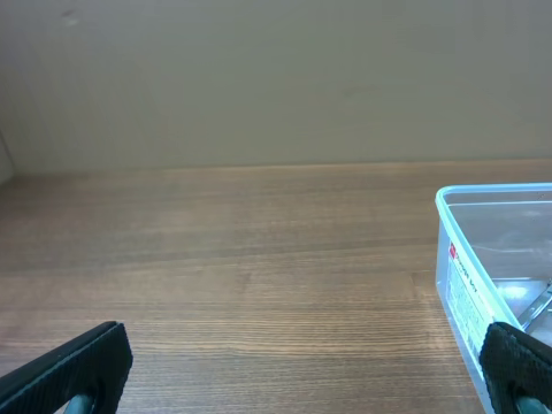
[request] Lateral offset, tool tip to the label in inches? Tell me briefly.
[reply] For the label: 4.3 in right.
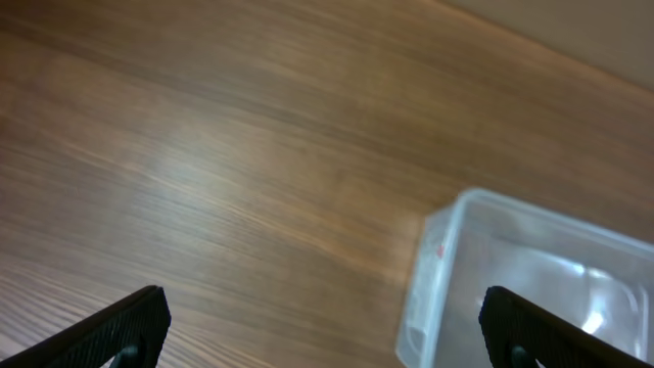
[request] Lateral offset, tool tip to the container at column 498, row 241 in inches? Tell me briefly.
[reply] For the container: 8.0 in right.
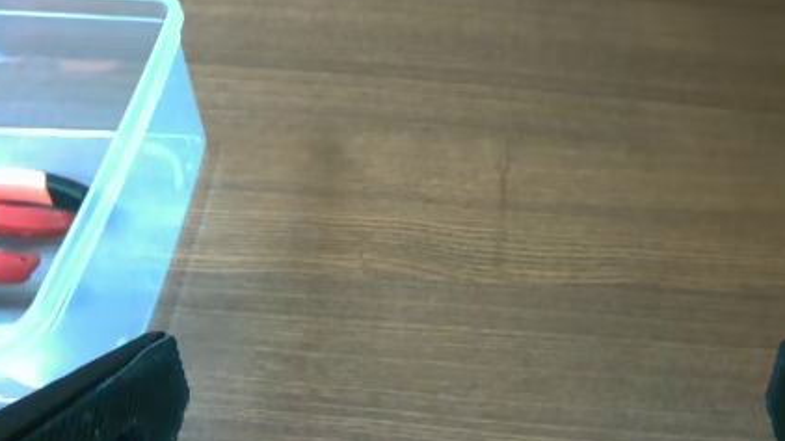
[request] Lateral offset, tool tip to the container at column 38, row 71 in inches? Tell me briefly.
[reply] For the container: 9.4 in left.
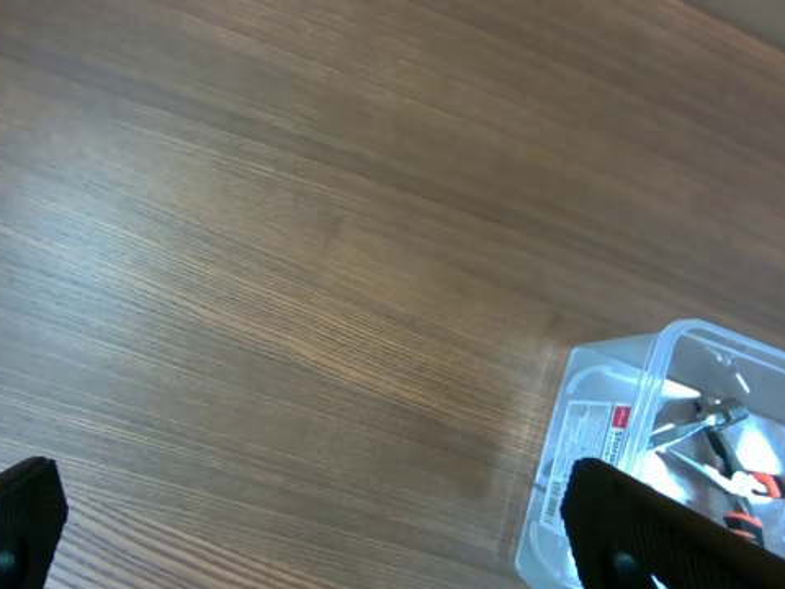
[request] Lateral offset, tool tip to the label at column 596, row 424 in inches? Tell me briefly.
[reply] For the label at column 596, row 424: 6.3 in right.
